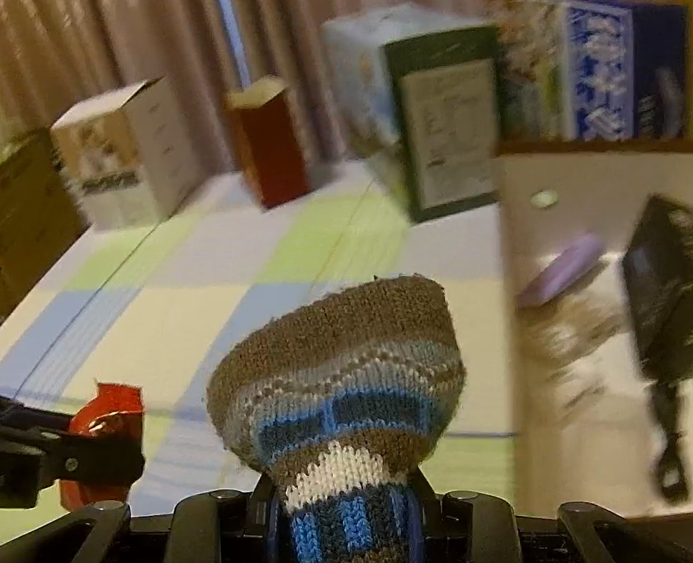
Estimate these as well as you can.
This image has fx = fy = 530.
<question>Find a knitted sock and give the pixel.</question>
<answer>[343, 414]</answer>
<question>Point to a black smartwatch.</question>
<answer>This image doesn't seem to have a black smartwatch in it.</answer>
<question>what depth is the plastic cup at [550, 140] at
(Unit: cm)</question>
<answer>I'd need a view that shows the plastic cup, and this one doesn't.</answer>
